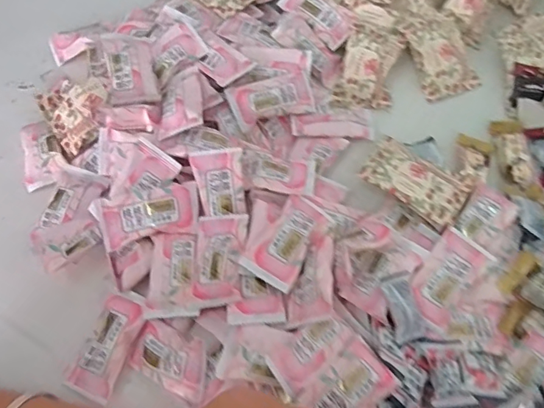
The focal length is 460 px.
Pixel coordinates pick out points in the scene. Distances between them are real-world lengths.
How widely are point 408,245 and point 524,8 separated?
1.012 ft

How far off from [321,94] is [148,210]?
0.640ft

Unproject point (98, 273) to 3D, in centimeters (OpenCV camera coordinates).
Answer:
(-13.7, 5.5, 35.9)

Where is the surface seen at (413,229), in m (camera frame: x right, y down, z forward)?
(0.113, 0.021, 0.361)

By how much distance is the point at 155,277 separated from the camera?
1.100ft

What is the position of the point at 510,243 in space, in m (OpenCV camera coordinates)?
(0.185, 0.030, 0.353)

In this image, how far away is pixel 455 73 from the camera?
1.409ft

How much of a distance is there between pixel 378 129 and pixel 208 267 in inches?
7.97

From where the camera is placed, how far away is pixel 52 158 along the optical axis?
389 mm

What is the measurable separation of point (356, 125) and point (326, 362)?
0.207m

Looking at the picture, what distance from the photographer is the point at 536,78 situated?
41.5 cm

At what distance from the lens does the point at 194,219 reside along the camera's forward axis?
1.151 ft

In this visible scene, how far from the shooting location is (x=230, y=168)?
13.68 inches

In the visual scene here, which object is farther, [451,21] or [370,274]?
[451,21]

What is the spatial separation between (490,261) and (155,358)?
251 mm

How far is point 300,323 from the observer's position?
311 millimetres

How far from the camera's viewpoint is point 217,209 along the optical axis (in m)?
0.349

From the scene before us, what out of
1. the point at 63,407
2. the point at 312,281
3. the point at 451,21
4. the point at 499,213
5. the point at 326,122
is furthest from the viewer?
the point at 451,21

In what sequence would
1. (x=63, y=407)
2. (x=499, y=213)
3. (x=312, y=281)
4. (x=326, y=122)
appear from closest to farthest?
(x=63, y=407), (x=312, y=281), (x=499, y=213), (x=326, y=122)

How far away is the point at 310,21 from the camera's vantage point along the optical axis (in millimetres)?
435

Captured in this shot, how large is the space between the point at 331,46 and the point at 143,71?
0.178 m

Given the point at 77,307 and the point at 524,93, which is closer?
the point at 77,307
